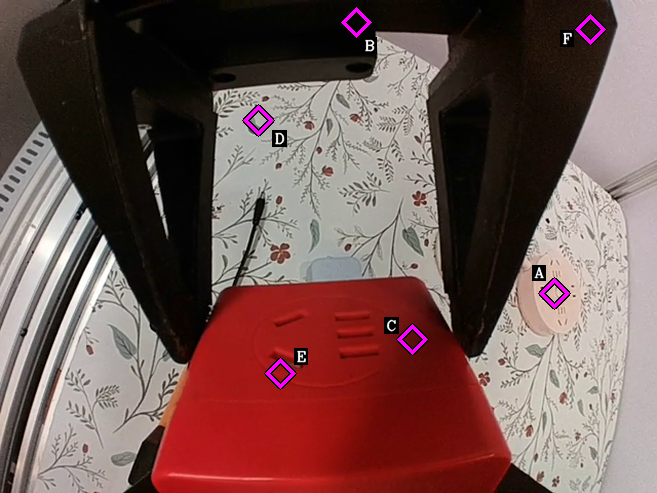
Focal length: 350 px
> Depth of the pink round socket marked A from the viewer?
about 35.6 centimetres
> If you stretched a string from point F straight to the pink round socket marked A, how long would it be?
about 40.2 centimetres
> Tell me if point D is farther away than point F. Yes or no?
yes
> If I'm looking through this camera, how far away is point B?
about 7.4 centimetres
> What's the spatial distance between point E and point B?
about 8.1 centimetres
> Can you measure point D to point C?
about 32.1 centimetres
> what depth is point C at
about 7.1 centimetres
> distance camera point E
about 6.2 centimetres
